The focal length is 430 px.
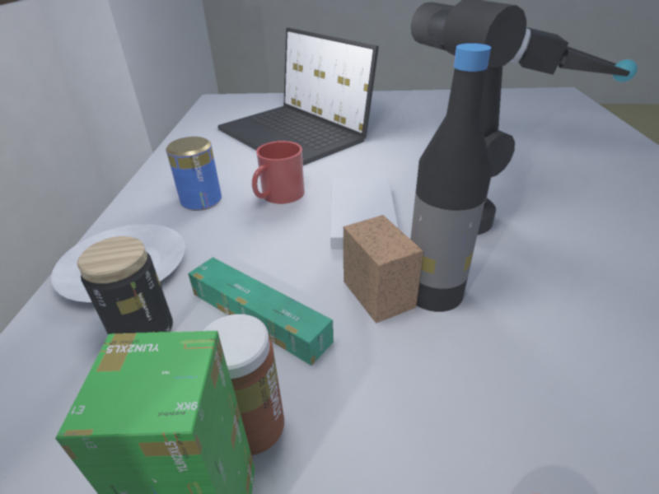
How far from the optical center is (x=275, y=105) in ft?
3.897

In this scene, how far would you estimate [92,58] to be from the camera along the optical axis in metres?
1.178

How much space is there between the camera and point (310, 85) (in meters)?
1.045

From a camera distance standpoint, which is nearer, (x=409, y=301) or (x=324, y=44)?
(x=409, y=301)

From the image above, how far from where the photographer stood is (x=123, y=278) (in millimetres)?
437

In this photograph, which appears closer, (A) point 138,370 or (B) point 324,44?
(A) point 138,370

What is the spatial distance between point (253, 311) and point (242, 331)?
0.148 m

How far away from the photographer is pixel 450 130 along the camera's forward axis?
0.421 meters

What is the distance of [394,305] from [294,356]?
0.135m

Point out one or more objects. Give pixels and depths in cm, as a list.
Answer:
- bottle (452,187): 43.3 cm
- box (381,267): 47.2 cm
- ball (627,67): 68.2 cm

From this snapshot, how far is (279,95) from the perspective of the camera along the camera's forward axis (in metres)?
1.258

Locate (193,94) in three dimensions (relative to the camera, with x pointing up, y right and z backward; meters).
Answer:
(0.615, -0.545, -1.717)

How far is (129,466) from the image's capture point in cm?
23.9

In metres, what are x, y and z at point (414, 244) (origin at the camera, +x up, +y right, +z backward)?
(0.003, 0.100, -0.498)

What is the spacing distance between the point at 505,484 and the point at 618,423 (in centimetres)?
13.8

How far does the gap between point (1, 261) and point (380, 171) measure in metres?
0.879

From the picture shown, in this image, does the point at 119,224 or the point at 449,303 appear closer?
the point at 449,303

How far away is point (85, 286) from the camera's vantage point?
0.440m
